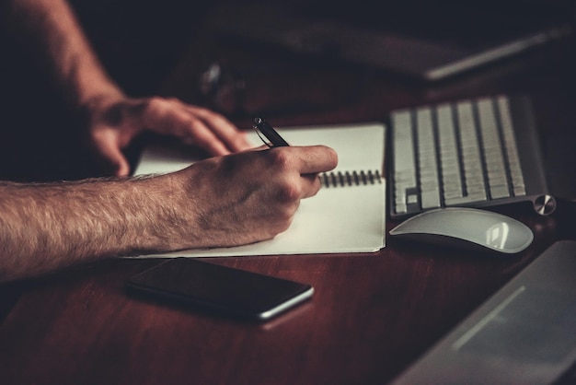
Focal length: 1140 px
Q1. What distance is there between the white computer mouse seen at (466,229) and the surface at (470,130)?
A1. 21.8 cm.

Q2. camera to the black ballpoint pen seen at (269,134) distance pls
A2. 94.0 cm.

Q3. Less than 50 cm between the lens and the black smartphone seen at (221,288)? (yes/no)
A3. No.

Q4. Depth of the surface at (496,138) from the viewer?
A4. 105.7 cm.

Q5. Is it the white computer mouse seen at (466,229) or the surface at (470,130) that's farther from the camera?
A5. The surface at (470,130).

